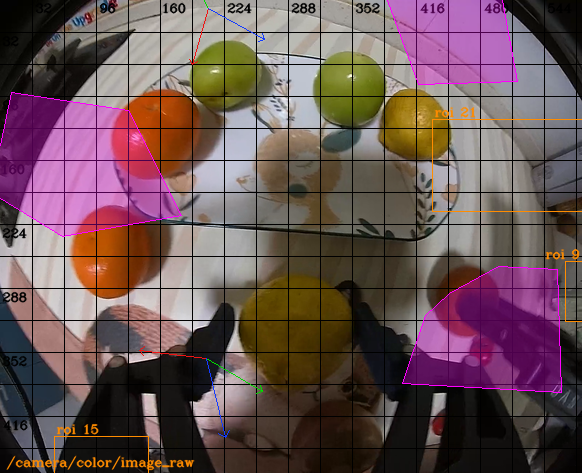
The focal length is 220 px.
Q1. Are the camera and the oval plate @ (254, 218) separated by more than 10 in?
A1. no

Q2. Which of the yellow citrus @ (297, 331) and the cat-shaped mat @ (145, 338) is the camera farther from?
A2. the cat-shaped mat

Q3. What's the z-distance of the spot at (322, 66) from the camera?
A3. 4.5 in

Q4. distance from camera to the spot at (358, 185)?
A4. 5.9 in

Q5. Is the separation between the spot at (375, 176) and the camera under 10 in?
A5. yes

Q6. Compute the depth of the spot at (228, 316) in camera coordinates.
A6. 4.0 in

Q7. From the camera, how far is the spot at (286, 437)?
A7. 5.3 in

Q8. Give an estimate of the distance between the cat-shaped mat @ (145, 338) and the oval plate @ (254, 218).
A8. 4.9 in

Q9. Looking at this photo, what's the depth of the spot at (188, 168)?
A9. 5.5 in

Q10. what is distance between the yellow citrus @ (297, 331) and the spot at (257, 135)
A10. 5.3 in

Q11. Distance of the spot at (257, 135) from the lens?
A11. 5.8 in

